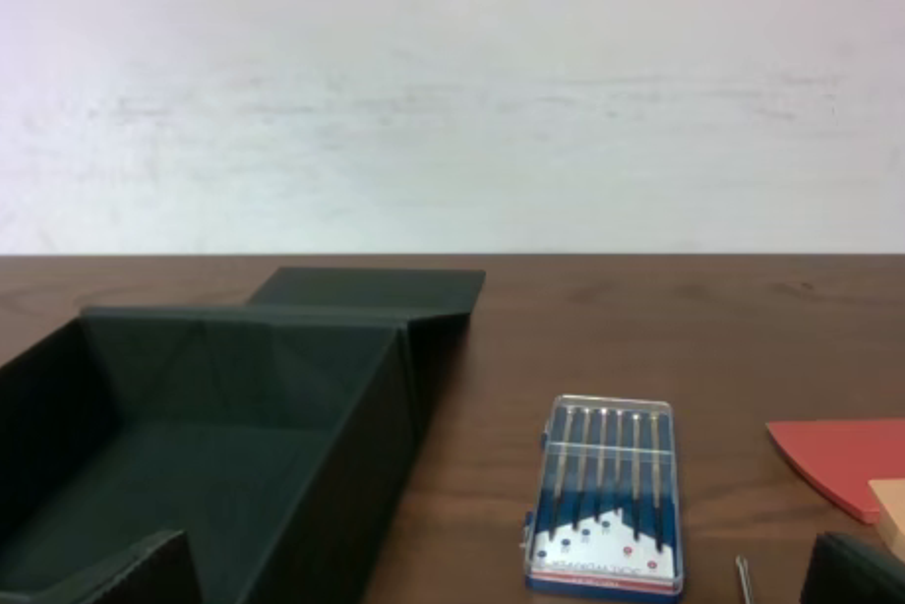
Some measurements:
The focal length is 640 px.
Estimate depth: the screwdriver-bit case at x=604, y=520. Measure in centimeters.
31.3
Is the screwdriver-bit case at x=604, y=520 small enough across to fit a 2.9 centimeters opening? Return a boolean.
False
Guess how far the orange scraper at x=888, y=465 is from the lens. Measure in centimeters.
32.8
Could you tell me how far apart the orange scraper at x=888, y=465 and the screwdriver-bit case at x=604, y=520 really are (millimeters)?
152
